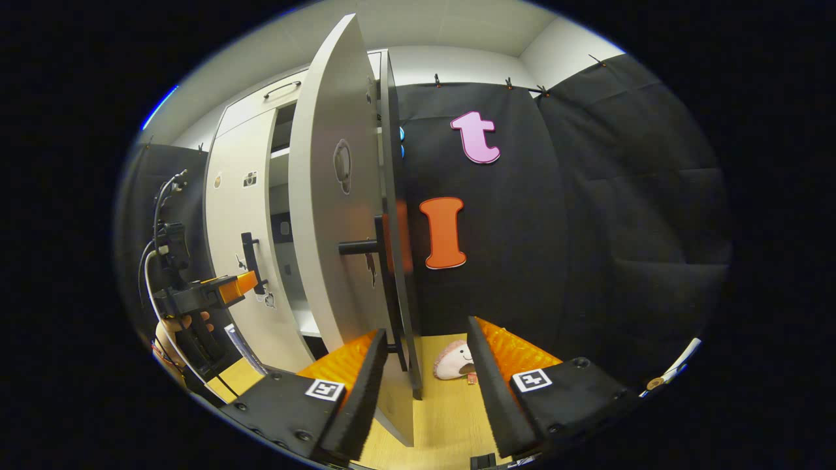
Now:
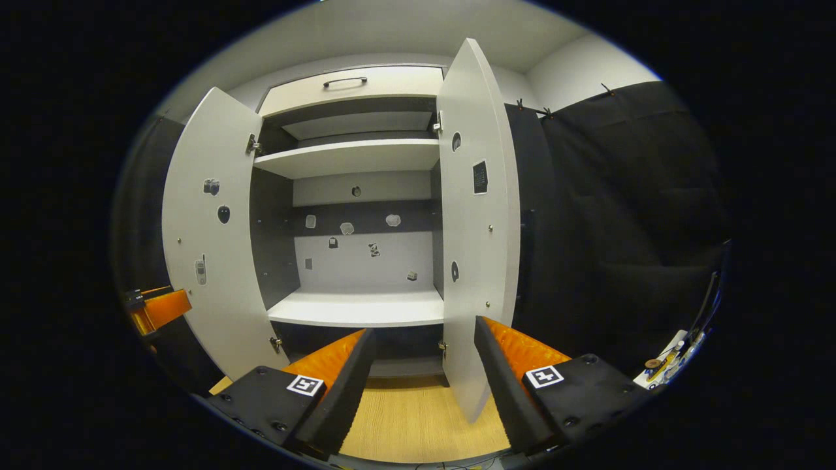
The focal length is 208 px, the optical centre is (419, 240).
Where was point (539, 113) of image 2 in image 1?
[533, 92]
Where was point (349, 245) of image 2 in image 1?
hidden
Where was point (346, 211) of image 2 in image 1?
hidden
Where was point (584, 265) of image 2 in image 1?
[597, 262]
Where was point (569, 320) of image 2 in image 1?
[580, 324]
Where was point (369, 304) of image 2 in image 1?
hidden
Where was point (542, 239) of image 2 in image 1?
[547, 234]
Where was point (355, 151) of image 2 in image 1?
hidden
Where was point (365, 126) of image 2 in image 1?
hidden
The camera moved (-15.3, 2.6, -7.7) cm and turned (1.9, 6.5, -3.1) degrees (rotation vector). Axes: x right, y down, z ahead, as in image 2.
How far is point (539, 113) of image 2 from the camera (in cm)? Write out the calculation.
Match in image 1: (533, 92)
Lens distortion: too large to triangulate
Depth by eye: about 88.5 cm
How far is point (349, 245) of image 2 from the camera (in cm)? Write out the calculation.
Match in image 1: hidden, so can't triangulate
Depth by eye: about 70.9 cm
